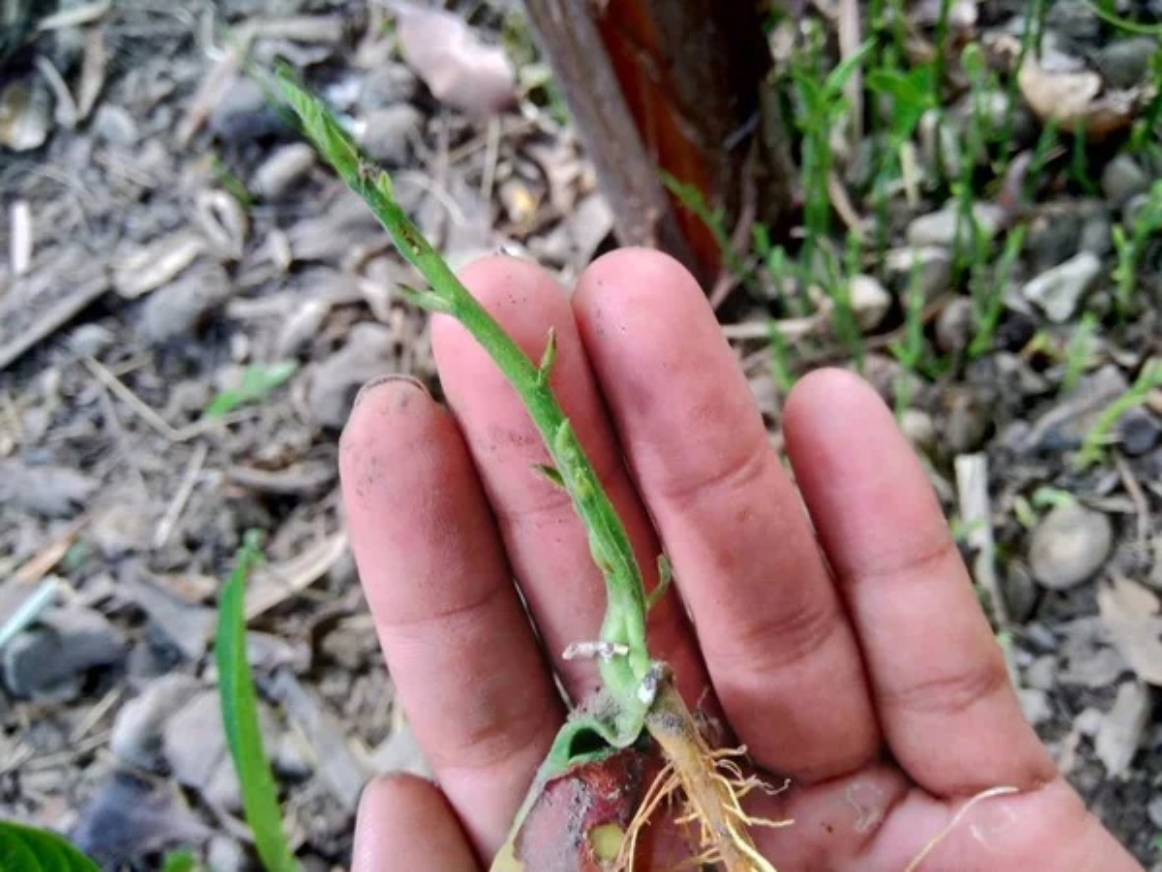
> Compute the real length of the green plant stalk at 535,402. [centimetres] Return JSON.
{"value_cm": 12.3}
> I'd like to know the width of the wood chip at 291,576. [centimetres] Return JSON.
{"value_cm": 0.8}
